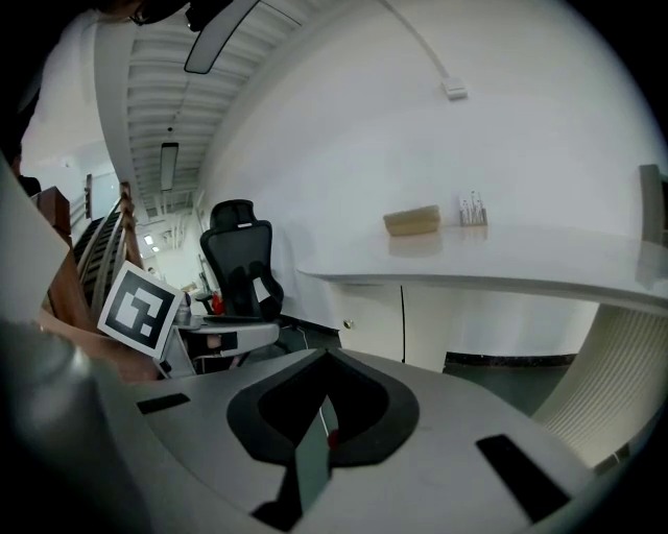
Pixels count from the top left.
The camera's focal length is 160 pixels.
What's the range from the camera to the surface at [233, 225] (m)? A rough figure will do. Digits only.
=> 0.81
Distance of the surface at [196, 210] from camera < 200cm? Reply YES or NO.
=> NO.
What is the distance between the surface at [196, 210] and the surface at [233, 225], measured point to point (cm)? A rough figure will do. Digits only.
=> 289
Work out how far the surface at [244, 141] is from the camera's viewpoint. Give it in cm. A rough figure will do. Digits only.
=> 106
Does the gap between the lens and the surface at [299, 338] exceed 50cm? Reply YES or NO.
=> YES.
